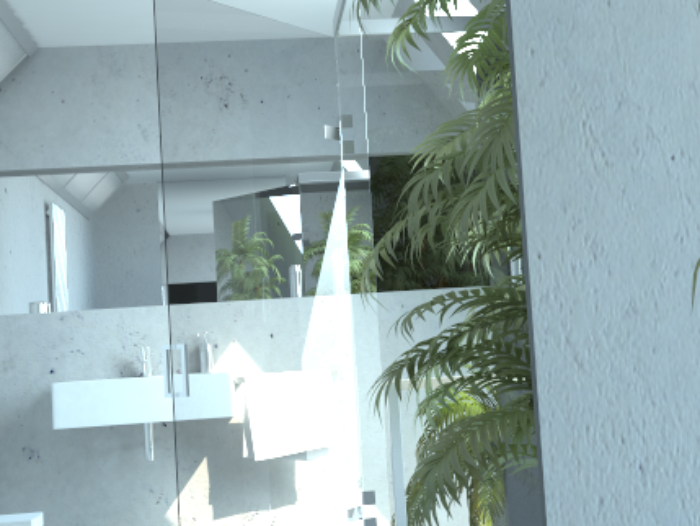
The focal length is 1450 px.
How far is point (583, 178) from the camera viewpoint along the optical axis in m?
1.80

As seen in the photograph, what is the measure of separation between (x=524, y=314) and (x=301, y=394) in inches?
11.6

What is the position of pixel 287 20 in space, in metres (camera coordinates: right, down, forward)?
(-0.08, -0.30, 1.81)

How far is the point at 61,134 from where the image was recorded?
1780 millimetres

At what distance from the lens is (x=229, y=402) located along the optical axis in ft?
5.81

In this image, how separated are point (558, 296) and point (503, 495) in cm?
26

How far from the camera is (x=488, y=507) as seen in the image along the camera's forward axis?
178cm

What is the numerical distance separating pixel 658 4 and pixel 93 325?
81cm

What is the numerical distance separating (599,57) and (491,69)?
137mm

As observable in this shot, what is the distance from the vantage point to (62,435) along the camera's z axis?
5.77 ft

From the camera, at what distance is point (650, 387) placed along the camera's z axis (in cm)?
179

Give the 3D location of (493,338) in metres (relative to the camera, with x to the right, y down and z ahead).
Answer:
(0.18, 0.09, 1.80)

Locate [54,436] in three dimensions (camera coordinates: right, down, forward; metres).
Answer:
(-0.35, 0.21, 1.76)

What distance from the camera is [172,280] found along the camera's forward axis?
5.83 feet

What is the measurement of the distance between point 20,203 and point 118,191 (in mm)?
116

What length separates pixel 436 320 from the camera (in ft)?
5.89

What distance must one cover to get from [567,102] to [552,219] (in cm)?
15

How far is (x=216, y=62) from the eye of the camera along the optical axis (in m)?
1.80
